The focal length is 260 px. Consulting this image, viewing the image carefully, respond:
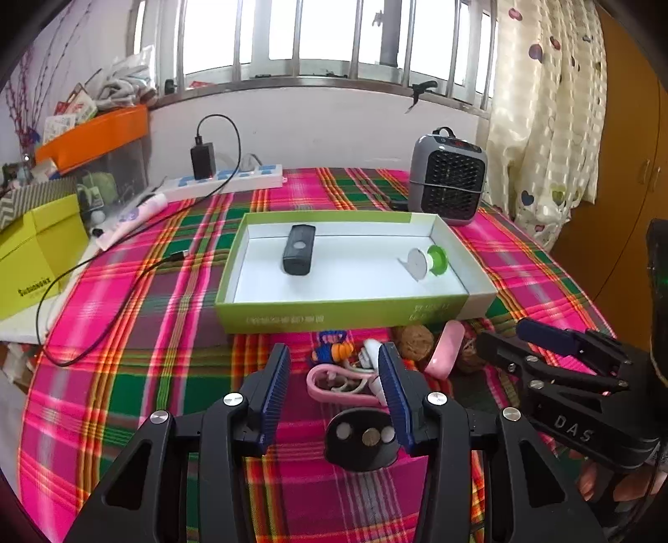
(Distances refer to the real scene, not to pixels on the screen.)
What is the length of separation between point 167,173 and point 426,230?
0.61 m

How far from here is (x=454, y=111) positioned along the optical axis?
0.54 metres

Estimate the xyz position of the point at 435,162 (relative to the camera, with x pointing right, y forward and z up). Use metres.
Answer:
(0.135, 0.295, 0.161)

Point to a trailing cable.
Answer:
(127, 300)

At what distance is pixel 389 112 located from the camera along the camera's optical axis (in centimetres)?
52.6

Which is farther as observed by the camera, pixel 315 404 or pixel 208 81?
pixel 208 81

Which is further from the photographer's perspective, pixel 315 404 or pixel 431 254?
pixel 431 254

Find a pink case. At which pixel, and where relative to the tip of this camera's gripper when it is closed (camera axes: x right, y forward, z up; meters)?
(447, 349), offset (0.082, 0.038, -0.012)

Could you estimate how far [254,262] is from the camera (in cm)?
26.1

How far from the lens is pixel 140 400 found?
0.14 metres

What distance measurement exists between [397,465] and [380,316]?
0.11 metres

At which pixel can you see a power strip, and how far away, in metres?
[226,180], 0.402 metres

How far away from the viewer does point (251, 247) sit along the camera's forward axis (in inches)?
11.15

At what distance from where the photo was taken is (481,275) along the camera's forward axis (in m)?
0.22

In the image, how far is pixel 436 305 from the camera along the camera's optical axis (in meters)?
0.20

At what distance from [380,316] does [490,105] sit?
2.567 feet

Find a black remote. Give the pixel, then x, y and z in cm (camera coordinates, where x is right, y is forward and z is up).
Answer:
(297, 255), at (-3.3, 23.8, 2.7)

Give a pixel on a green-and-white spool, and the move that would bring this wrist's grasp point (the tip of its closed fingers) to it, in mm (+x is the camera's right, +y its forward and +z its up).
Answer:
(430,261), offset (96, 110, 57)

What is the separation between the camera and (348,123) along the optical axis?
0.53 m

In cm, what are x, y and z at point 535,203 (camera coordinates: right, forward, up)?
(61.8, 58.2, 24.8)

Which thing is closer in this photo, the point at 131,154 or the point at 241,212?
the point at 241,212

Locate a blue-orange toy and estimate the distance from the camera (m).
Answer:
(334,351), 0.168 m

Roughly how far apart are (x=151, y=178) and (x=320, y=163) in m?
0.44
